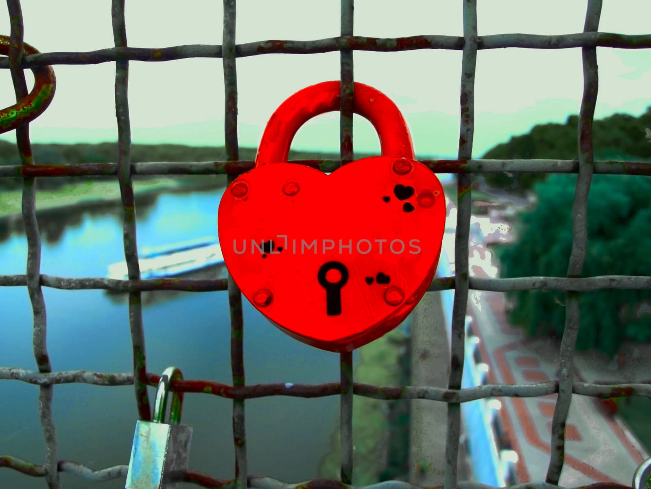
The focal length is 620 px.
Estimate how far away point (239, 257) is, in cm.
22.4
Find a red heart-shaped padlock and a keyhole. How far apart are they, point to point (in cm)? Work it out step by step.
Red heart-shaped padlock: pixel (335, 228), depth ~ 22.1 cm
Keyhole: pixel (333, 285), depth ~ 21.6 cm
Difference in the image plane ~ 2.0 cm
Depth difference = 22.1 - 21.6 = 0.5 cm
Total distance = sqrt(difference in the image plane**2 + depth difference**2) = sqrt(2.0**2 + 0.5**2) = 2.1 cm
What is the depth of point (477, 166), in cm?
27.7
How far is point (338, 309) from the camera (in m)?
0.21
